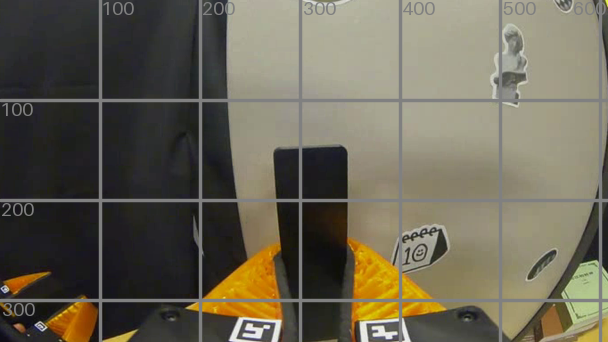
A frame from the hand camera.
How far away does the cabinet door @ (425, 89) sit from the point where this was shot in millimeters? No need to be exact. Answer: 138 mm
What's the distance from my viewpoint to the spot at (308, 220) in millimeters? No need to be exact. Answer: 114 mm
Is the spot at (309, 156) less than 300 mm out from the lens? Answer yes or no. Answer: Yes
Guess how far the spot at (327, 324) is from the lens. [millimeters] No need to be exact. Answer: 124 mm
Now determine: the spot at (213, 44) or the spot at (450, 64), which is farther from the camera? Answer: The spot at (213, 44)
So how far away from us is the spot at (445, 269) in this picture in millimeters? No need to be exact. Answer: 172 mm
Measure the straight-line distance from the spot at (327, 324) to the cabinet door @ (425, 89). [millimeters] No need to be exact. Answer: 149 mm
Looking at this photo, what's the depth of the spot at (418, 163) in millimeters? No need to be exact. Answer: 150 mm
